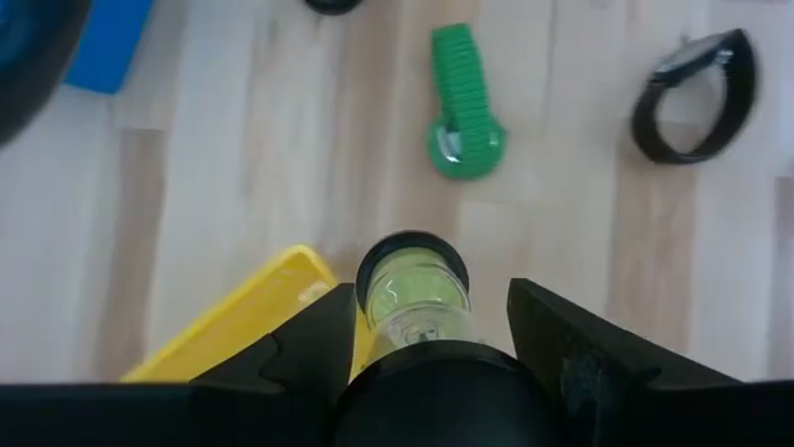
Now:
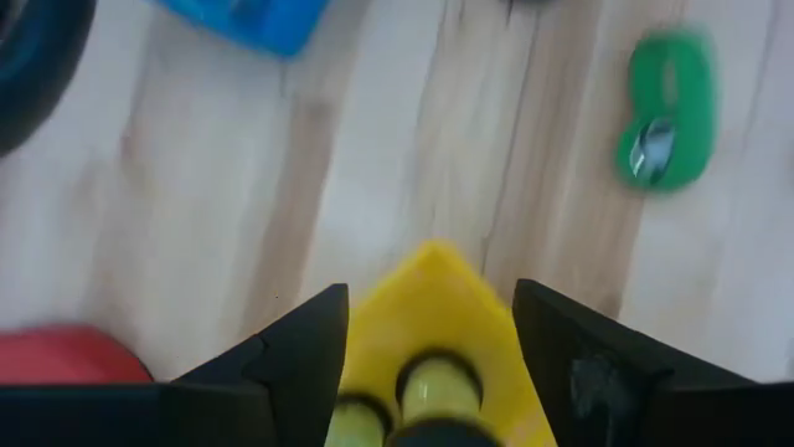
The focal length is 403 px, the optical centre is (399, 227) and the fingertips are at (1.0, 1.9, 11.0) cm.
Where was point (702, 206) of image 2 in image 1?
[513, 186]
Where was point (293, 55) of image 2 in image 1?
[116, 92]
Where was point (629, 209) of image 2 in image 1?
[448, 195]
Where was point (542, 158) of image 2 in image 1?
[364, 156]
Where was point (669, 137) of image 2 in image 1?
[457, 135]
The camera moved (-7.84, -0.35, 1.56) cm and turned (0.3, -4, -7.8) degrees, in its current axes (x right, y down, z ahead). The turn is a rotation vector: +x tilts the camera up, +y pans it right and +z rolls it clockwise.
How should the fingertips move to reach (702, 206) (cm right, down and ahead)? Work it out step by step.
Same point in image 1: (513, 186)
Lens distortion: small
With the camera's turn undone = (513, 186) rotated by (-0.3, 4, 7.8) degrees = (548, 205)
Parallax in x = 548 - 702 = -154 px
Pixels from centre = 548 - 399 = 149 px
Depth = (focal length · move right - pixels from centre · move ahead) / parallax = (403 · (-7.84) - 149 · 1.56) / (-154) = (-3159.52 - 232.44) / (-154) = -3391.96 / (-154) = 22.0 cm
Right of the camera ≈ 16.8 cm
Down from the camera ≈ -1.2 cm
Offset = (right, down, depth) - fingertips = (16.8, -1.2, 22.0) - (1.0, 1.9, 11.0) = (15.8, -3.1, 11.0) cm
Between the fingers? no
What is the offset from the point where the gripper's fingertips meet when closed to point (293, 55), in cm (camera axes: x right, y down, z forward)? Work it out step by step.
Same point in image 1: (116, 92)
Lens distortion: small
With the camera's turn undone = (116, 92) rotated by (-0.3, 4, 7.8) degrees = (176, 66)
Parallax in x = 176 - 293 = -117 px
Pixels from centre = 176 - 399 = -223 px
Depth = (focal length · move right - pixels from centre · move ahead) / parallax = (403 · (-7.84) - (-223) · 1.56) / (-117) = (-3159.52 - (-347.88)) / (-117) = -2811.64 / (-117) = 24.0 cm
Right of the camera = (x - centre x) · depth / focal length = (293 - 399) · 24.0 / 403 = -6.3 cm
Down from the camera = (y - centre y) · depth / focal length = (55 - 227) · 24.0 / 403 = -10.2 cm
Offset = (right, down, depth) - fingertips = (-6.3, -10.2, 24.0) - (1.0, 1.9, 11.0) = (-7.3, -12.1, 13.0) cm
Between the fingers? no
